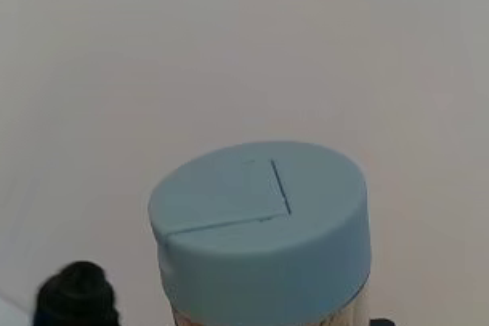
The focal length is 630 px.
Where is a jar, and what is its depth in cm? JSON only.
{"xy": [258, 224], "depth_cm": 12.0}
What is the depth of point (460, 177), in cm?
33.8
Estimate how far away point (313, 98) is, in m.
0.363
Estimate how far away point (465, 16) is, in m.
0.319
